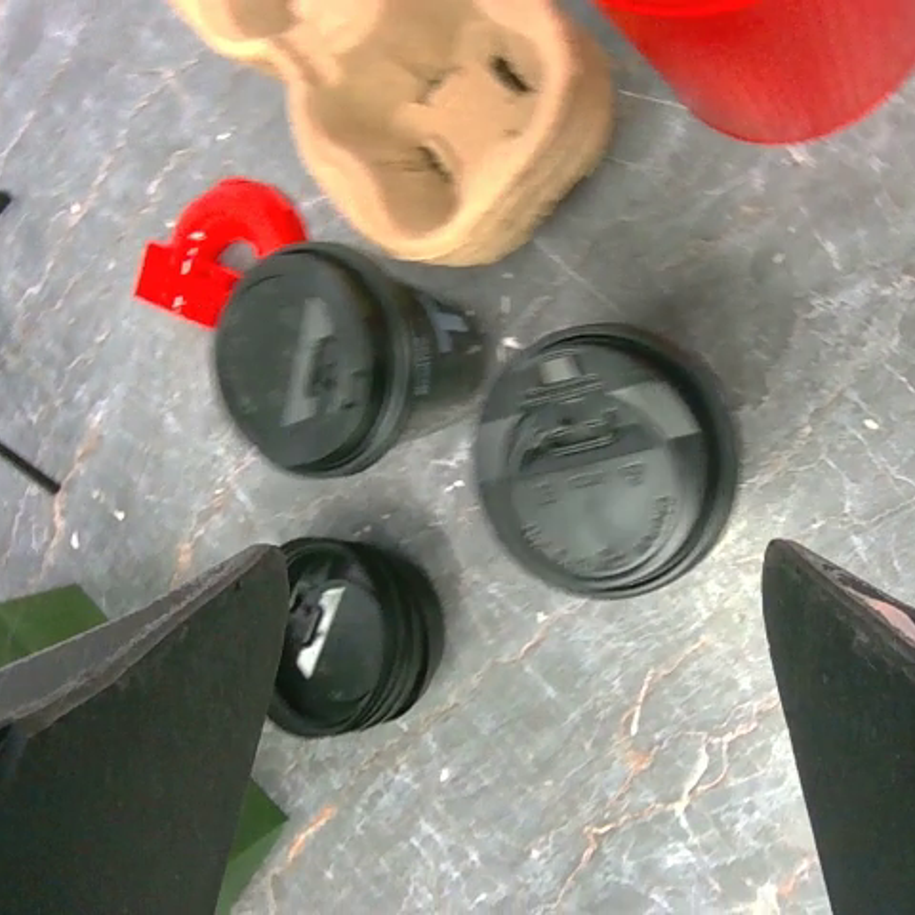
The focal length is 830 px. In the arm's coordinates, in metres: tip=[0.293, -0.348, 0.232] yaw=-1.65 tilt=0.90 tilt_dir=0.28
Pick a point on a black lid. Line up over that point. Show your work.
Black lid: at (605, 447)
Going straight down, the gripper lands at: (671, 500)
Gap right in the picture ≈ -0.021 m
Gap up in the picture ≈ 0.016 m
Picture right, in the arm's axes = (cos(yaw), sin(yaw)) = (cos(-1.65), sin(-1.65)) = (-0.079, -0.997)
Picture up, in the arm's axes = (-sin(yaw), cos(yaw)) = (0.997, -0.079)
Move = gap right * picture right + gap up * picture up = -0.021 * (-0.079, -0.997) + 0.016 * (0.997, -0.079) = (0.018, 0.020) m
Goal = tip + move = (0.293, -0.348) + (0.018, 0.020) = (0.311, -0.328) m
Distance to move = sqrt(0.018^2 + 0.020^2) = 0.027 m
Already lined up (within 0.02 m)? 0.027 >= 0.02, so no
